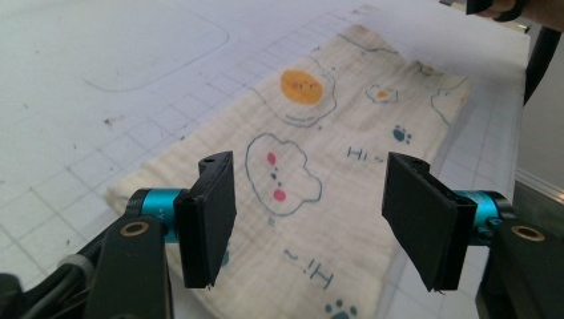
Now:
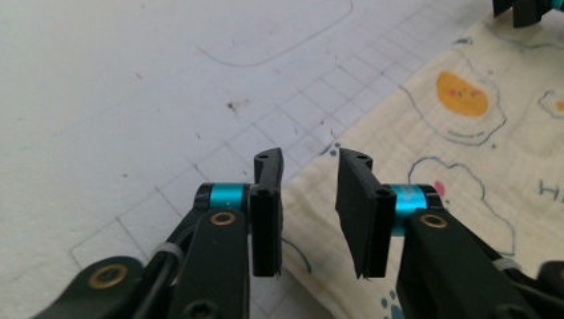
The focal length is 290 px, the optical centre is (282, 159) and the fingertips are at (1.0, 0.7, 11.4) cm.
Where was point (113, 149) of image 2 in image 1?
out of view
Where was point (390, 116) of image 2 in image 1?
[237, 104]
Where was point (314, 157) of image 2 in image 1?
[170, 145]
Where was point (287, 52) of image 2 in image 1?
[165, 77]
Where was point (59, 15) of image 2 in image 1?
out of view
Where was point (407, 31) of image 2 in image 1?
[273, 52]
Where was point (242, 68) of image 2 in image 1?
[122, 92]
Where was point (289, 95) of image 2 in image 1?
[160, 108]
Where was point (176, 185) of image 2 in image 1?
[49, 184]
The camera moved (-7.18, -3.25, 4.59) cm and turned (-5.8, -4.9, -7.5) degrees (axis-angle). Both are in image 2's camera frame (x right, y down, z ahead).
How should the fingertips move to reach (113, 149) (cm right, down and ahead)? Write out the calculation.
In image 1: out of view, so can't triangulate
Depth ≈ 13.9 cm
Right of the camera = (x - centre x) · depth / focal length = (113 - 282) · 13.9 / 290 = -8.1 cm
Down from the camera = (y - centre y) · depth / focal length = (149 - 159) · 13.9 / 290 = -0.5 cm
From the fingertips = (right, down, depth) - fingertips = (-8.1, -0.5, 13.9) - (1.0, 0.7, 11.4) = (-9.1, -1.2, 2.5) cm
If I closed now, would that point be between the fingertips? no
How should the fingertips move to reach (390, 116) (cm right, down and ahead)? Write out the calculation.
In image 1: (237, 104)
Lens distortion: small
Without the rotation = (237, 104) rotated by (5.8, 4.9, 7.5) degrees = (271, 70)
Disparity in x = 271 - 390 = -119 px
Pixels from centre = 271 - 282 = -11 px
Depth = (focal length · move right - pixels from centre · move ahead) / disparity = (290 · (-7.18) - (-11) · 4.59) / (-119) = (-2082.2 - (-50.49)) / (-119) = -2031.71 / (-119) = 17.1 cm
Right of the camera = (x - centre x) · depth / focal length = (390 - 282) · 17.1 / 290 = 6.4 cm
Down from the camera = (y - centre y) · depth / focal length = (116 - 159) · 17.1 / 290 = -2.5 cm
From the fingertips = (right, down, depth) - fingertips = (6.4, -2.5, 17.1) - (1.0, 0.7, 11.4) = (5.4, -3.2, 5.7) cm
If I closed now, would that point be between the fingertips? no
